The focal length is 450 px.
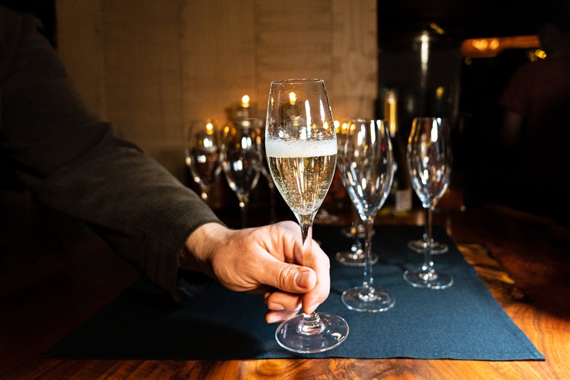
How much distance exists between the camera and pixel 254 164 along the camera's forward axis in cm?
119

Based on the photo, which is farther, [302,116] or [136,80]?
[136,80]

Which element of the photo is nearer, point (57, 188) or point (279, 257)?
point (279, 257)

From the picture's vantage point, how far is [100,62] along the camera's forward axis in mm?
2139

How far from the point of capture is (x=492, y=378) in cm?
52

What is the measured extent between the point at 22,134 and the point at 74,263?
0.30m

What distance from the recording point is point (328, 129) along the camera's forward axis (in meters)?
0.63

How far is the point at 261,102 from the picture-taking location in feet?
6.72

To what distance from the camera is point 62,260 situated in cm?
102

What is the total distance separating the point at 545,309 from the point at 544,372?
0.22 meters

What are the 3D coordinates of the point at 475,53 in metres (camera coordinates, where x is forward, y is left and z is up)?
(3.58, -1.53, 1.10)

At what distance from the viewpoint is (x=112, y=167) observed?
33.5 inches

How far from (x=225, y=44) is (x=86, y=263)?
1.34m

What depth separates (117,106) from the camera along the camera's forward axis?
2186 millimetres

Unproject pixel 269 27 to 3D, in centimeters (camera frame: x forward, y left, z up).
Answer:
(201, 7, 73)

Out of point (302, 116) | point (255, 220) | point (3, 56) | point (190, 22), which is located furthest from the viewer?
point (190, 22)

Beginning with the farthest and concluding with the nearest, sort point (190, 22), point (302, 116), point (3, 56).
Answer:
point (190, 22) > point (3, 56) > point (302, 116)

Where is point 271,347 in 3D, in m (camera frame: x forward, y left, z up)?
(0.61, 0.02, -0.22)

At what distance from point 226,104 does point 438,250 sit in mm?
1319

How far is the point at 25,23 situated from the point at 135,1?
3.78ft

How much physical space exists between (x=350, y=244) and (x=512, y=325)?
58 cm

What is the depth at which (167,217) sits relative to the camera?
30.0 inches

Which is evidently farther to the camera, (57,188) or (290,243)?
(57,188)
